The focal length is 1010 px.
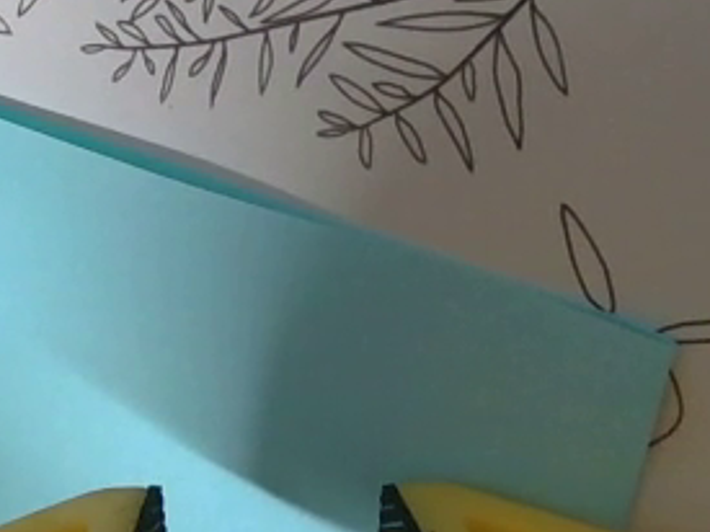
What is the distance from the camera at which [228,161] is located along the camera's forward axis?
0.10 meters

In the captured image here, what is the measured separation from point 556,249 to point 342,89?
0.02 metres

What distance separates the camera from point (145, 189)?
0.10 m

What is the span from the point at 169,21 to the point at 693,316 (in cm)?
5.3

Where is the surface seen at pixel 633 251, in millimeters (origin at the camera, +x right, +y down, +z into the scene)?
(22, -1, 82)

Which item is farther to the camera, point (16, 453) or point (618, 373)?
point (16, 453)

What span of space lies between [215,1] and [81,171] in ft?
0.08

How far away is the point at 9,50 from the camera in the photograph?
0.10 metres

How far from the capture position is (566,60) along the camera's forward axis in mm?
80

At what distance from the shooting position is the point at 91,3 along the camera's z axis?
0.10 meters

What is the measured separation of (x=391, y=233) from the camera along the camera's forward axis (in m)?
0.09

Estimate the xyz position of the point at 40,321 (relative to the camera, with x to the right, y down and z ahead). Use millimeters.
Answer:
(-35, 6, 111)

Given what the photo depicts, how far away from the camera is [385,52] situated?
8.6 centimetres

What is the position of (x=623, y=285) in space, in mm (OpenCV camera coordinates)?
(21, 1, 83)

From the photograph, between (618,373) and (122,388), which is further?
(122,388)

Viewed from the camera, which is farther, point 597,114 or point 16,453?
point 16,453

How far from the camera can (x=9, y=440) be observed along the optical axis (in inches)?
4.67

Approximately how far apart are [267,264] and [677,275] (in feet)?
0.12

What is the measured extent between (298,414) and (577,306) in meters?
0.03

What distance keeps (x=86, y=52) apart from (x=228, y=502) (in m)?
0.05

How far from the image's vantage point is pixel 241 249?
9.7cm
